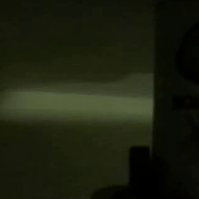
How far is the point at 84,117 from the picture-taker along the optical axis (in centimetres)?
49.5

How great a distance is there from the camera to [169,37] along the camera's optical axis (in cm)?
14.6

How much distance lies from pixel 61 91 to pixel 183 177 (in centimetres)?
34.3

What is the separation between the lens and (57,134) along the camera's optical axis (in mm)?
485

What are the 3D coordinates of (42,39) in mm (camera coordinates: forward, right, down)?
(220, -27, -28)

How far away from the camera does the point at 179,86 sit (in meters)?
0.141

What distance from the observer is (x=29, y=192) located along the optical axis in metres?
0.471

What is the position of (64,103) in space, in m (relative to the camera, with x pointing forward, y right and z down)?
(0.487, -0.037, 0.004)

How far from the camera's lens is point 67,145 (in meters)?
0.489

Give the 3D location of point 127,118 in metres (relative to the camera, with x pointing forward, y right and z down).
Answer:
(0.511, 0.032, 0.022)

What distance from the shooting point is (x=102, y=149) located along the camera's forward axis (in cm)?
50.2

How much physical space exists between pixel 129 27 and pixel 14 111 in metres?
0.299

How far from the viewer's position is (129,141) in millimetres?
512

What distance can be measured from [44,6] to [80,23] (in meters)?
0.026

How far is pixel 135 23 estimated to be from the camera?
18.4 cm
